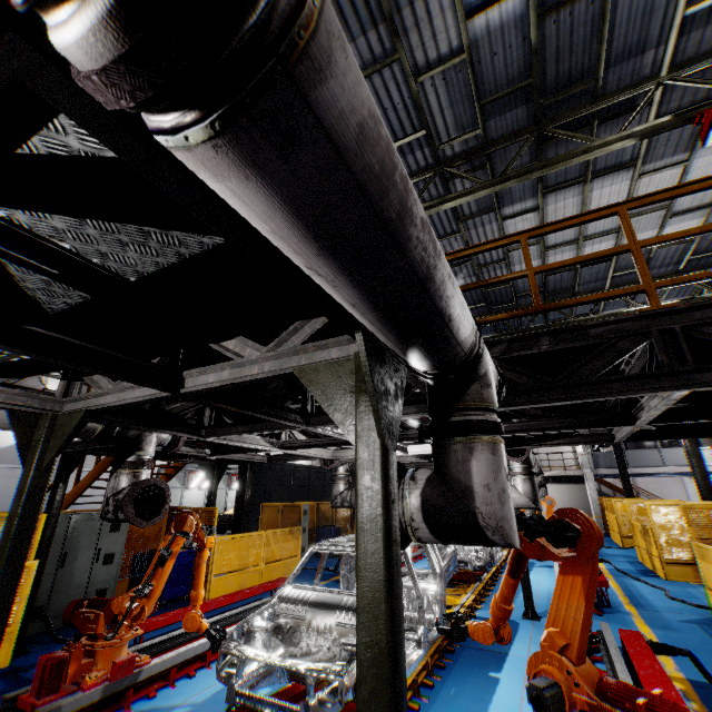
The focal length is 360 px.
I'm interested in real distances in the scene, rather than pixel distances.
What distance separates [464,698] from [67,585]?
8196 millimetres

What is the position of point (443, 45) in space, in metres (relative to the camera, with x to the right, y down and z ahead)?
(1.39, -4.94, 5.65)

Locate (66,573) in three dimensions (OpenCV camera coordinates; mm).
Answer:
(-6249, 4689, 7676)

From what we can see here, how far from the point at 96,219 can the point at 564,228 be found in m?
4.56

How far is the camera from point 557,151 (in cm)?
743

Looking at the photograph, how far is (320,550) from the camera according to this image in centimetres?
546

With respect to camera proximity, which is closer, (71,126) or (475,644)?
(71,126)

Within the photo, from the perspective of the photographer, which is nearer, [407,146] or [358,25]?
[358,25]

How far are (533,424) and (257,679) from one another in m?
4.81

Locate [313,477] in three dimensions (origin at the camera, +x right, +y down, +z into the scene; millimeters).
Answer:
(-3040, 8646, 25266)

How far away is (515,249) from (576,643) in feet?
31.5

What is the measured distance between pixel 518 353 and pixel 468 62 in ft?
16.8

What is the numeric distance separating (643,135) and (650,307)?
4.34 m

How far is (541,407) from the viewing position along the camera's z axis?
23.7 feet

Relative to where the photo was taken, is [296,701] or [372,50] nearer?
[296,701]

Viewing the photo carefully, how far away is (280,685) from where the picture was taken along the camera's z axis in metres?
5.10

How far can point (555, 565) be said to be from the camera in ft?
37.5

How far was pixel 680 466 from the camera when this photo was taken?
2383cm

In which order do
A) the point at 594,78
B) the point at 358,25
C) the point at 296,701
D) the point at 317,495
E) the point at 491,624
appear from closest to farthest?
the point at 491,624
the point at 296,701
the point at 358,25
the point at 594,78
the point at 317,495

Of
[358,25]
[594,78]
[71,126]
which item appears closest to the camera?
[71,126]

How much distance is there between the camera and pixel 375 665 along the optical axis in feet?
5.45

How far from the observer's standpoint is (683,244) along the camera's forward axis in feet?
33.5

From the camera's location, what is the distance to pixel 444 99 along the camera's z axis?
253 inches
